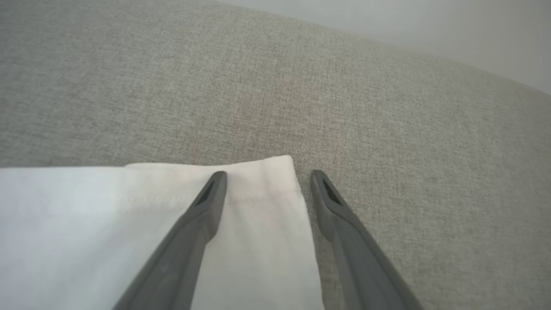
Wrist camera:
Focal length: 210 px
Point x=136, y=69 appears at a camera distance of 140 millimeters.
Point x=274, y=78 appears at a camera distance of 149 millimeters.
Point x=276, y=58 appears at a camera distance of 156 millimeters.
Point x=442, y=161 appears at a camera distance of 138 millimeters.
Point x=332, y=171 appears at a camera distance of 127 millimeters.
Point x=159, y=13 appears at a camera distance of 161 millimeters.
